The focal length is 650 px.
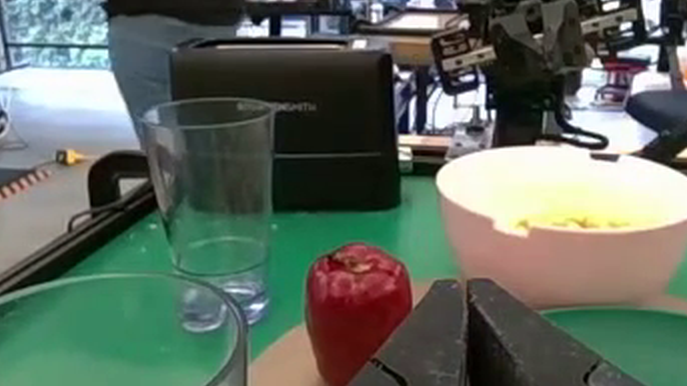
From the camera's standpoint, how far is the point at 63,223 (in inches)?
115.06

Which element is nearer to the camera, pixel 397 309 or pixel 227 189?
pixel 397 309

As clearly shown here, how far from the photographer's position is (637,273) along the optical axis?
1.245 ft

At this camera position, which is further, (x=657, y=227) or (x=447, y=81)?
(x=447, y=81)

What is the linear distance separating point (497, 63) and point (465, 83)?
3.7 centimetres

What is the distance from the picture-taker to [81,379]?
0.212 m

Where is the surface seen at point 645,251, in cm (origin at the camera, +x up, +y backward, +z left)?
(-3.5, -37.3, -18.1)

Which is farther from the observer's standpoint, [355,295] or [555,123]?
[555,123]

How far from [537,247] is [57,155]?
3.669 metres

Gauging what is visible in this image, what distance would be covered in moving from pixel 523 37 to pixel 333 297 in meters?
0.293

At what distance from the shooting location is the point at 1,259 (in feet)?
8.493

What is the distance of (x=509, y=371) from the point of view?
7.4cm

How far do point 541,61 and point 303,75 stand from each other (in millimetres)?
225

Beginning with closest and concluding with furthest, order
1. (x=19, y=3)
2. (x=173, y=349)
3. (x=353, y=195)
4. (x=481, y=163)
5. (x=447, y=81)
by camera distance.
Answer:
(x=173, y=349) < (x=481, y=163) < (x=447, y=81) < (x=353, y=195) < (x=19, y=3)

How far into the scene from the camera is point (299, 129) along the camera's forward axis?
2.077 ft

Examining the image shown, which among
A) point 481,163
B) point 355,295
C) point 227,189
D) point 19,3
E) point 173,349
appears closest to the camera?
point 173,349

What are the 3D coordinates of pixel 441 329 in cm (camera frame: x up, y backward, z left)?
(-1.8, -8.3, -1.3)

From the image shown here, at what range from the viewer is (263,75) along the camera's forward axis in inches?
24.46

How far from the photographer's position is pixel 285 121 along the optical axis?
0.632 metres

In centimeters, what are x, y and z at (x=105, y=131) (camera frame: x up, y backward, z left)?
(36.9, -400.5, 140.6)

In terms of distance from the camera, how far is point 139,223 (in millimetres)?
651

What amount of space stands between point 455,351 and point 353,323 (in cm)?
27.6

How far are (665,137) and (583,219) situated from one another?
0.954ft
